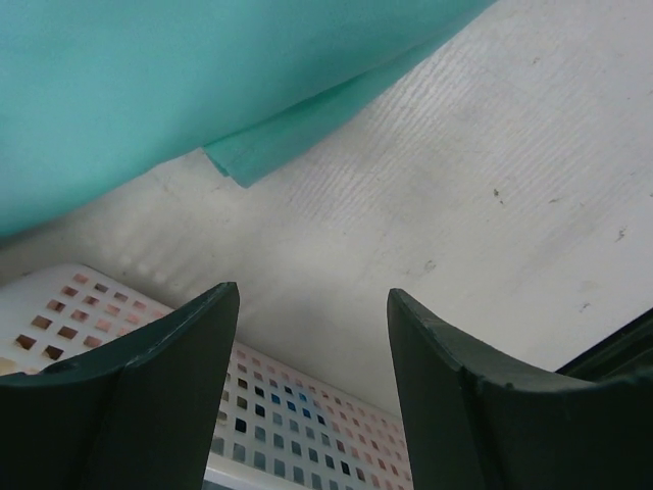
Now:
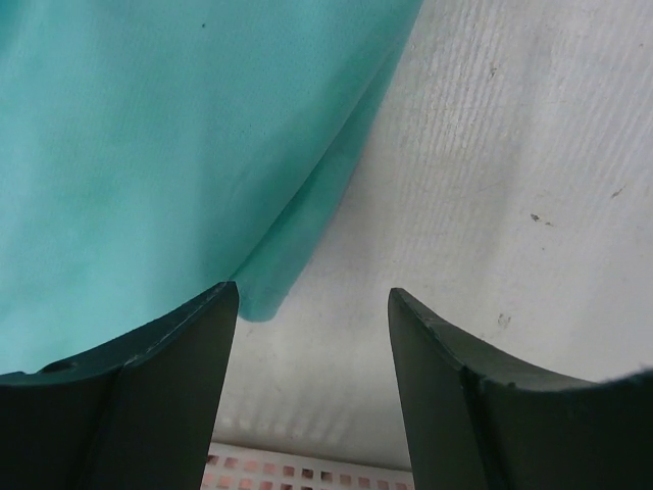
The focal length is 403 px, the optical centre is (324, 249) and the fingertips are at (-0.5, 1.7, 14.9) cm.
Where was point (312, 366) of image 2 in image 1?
[256, 246]
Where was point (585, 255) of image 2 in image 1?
[509, 238]
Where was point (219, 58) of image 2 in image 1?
out of view
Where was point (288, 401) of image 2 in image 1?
[216, 271]
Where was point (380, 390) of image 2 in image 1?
[302, 290]
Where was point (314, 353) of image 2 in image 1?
[265, 234]
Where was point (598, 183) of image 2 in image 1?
[548, 186]
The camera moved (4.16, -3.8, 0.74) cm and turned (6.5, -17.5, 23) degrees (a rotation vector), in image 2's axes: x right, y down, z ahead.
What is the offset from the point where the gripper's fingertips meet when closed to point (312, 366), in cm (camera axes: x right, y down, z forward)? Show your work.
Match in image 1: (256, 246)
Lens distortion: small
Without the rotation = (256, 246) rotated by (-6.5, 17.5, -23) degrees = (390, 293)
Disparity in x = 390 − 312 = 78 px
Pixels from centre = 390 − 324 = 66 px
Depth = (focal length × move right − pixels from centre × move ahead) ÷ disparity = (403 × 4.16 − 66 × 0.74) ÷ 78 = (1676.48 − 48.84) ÷ 78 = 1627.64 ÷ 78 = 20.9 cm
Right of the camera = (x − centre x) × depth ÷ focal length = (312 − 324) × 20.9 ÷ 403 = -0.6 cm
Down from the camera = (y − centre y) × depth ÷ focal length = (366 − 249) × 20.9 ÷ 403 = 6.1 cm
From the fingertips = (right, down, depth) − fingertips = (-0.6, 6.1, 20.9) − (-0.5, 1.7, 14.9) = (-0.1, 4.4, 6.0) cm
Between the fingers? no
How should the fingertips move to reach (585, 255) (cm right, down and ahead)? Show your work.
Match in image 1: (509, 238)
Lens distortion: small
Without the rotation = (509, 238) rotated by (-6.5, 17.5, -23) degrees = (667, 171)
Disparity in y = 171 − 255 = -84 px
Pixels from centre = 171 − 249 = -78 px
Depth = (focal length × move down − pixels from centre × move ahead) ÷ disparity = (403 × (-3.8) − (-78) × 0.74) ÷ (-84) = (-1531.4 − (-57.72)) ÷ (-84) = -1473.68 ÷ (-84) = 17.5 cm
Right of the camera ≈ 11.5 cm
Down from the camera ≈ 0.3 cm
From the fingertips = (right, down, depth) − fingertips = (11.5, 0.3, 17.5) − (-0.5, 1.7, 14.9) = (12.0, -1.4, 2.6) cm
Between the fingers? no
